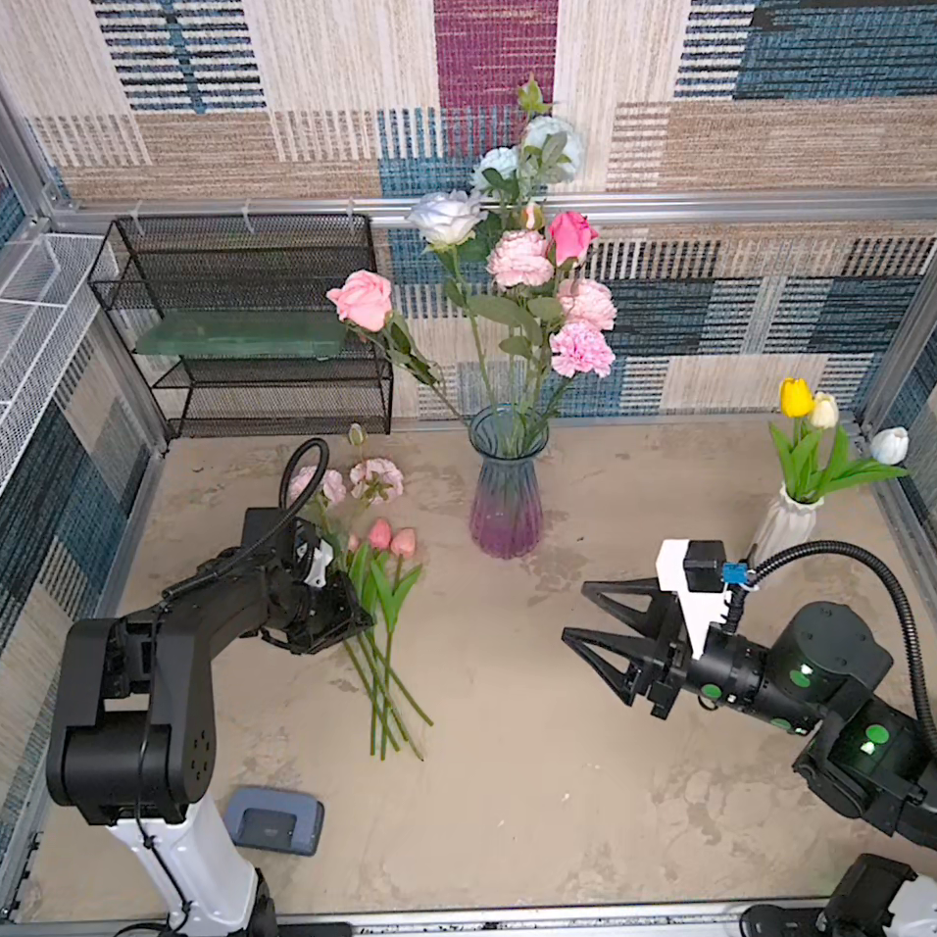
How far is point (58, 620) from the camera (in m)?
0.978
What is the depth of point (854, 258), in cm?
105.0
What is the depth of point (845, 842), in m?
0.827
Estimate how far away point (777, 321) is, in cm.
113.8
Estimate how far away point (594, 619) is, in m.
1.009
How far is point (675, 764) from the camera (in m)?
0.877
